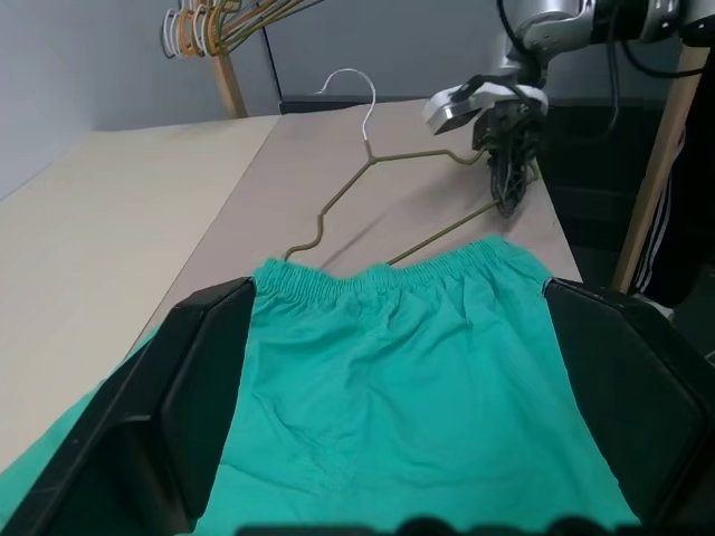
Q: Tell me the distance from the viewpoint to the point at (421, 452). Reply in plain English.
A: It's about 25.9 cm away.
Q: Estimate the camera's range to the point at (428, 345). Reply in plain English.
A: Somewhere near 30.8 cm.
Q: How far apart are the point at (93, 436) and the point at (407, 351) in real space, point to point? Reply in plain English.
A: Somewhere around 26.3 cm.
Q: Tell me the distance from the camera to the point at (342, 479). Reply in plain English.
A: It's 25.4 cm away.
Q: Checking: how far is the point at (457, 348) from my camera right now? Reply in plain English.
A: The camera is 30.3 cm from the point at (457, 348).
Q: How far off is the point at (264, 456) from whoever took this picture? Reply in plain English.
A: It's about 26.9 cm away.
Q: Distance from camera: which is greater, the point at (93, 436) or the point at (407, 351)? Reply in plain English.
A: The point at (407, 351) is further.
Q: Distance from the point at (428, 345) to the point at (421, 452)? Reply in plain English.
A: Straight line: 7.5 cm.
